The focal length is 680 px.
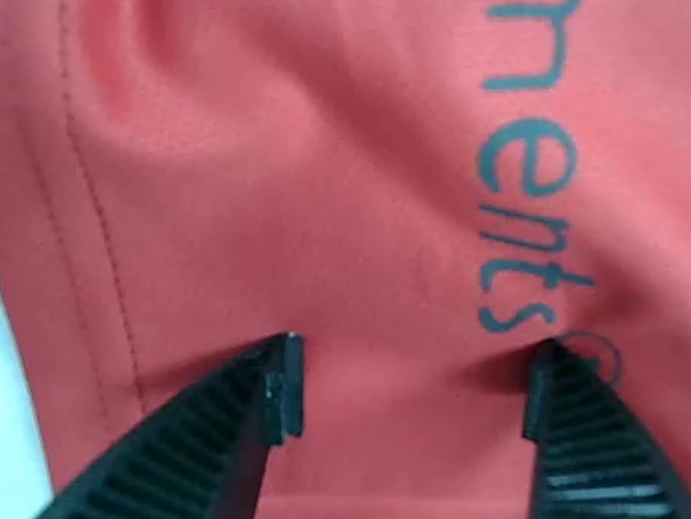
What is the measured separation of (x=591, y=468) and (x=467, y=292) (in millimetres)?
36

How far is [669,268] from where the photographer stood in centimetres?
11.0

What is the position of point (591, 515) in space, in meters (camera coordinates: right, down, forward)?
(0.030, 0.031, 0.084)

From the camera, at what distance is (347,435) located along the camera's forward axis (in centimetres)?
13.4

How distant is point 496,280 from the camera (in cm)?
11.7

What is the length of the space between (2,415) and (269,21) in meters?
0.086

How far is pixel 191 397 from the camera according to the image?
0.107m

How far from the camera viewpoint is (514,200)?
10.8 centimetres

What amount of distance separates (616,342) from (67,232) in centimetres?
9.5

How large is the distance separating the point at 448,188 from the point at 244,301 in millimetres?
40

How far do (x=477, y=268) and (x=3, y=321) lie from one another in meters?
0.083

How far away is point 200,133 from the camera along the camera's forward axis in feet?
0.339

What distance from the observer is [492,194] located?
108 millimetres

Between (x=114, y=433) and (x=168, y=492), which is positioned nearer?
(x=168, y=492)

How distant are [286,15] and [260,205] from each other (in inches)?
1.15

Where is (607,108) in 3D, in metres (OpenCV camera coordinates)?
(0.040, -0.023, 0.106)

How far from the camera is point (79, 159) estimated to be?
0.104 metres

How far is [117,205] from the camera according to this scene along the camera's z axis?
0.107 m

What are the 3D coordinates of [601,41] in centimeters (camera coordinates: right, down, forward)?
(3.8, -3.2, 10.3)
